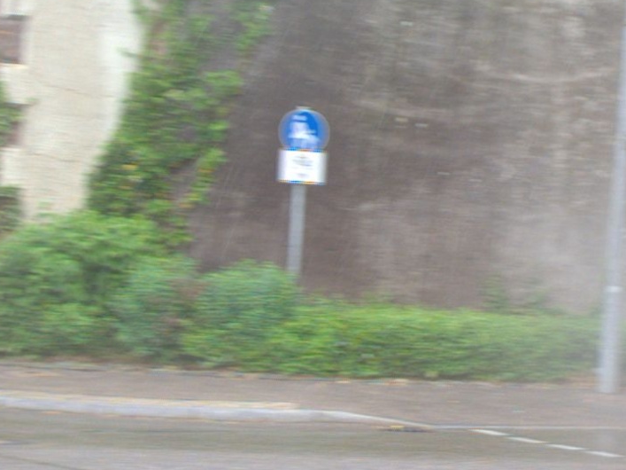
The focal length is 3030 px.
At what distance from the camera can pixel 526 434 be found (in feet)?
83.2

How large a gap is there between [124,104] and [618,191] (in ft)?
18.1

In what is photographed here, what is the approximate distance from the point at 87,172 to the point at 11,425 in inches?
299

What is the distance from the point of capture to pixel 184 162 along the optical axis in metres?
31.3

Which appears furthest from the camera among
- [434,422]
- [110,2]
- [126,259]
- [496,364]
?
[110,2]

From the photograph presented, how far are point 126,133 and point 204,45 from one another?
1.24 meters

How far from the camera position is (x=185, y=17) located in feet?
105

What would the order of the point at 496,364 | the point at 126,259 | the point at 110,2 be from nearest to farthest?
the point at 496,364, the point at 126,259, the point at 110,2

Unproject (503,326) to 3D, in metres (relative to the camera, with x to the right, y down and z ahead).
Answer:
(1.75, 0.84, 27.90)

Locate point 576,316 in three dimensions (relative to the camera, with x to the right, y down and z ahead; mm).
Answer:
(2557, 776, 29349)

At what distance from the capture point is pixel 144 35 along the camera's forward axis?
31861mm

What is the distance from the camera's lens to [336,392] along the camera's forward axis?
27.9 metres

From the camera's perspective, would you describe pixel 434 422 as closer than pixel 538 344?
Yes

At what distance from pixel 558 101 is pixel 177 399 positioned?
5.75m

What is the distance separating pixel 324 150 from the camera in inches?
1118

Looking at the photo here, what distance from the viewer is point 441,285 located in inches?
1184

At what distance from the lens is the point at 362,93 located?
1213 inches

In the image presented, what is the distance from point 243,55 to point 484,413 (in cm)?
671

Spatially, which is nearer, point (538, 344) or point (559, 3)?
point (538, 344)

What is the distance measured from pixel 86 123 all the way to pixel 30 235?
130 centimetres

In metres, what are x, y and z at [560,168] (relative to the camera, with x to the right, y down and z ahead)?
(2.42, -0.64, 29.75)

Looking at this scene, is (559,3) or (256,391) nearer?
(256,391)

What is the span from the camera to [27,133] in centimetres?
3129
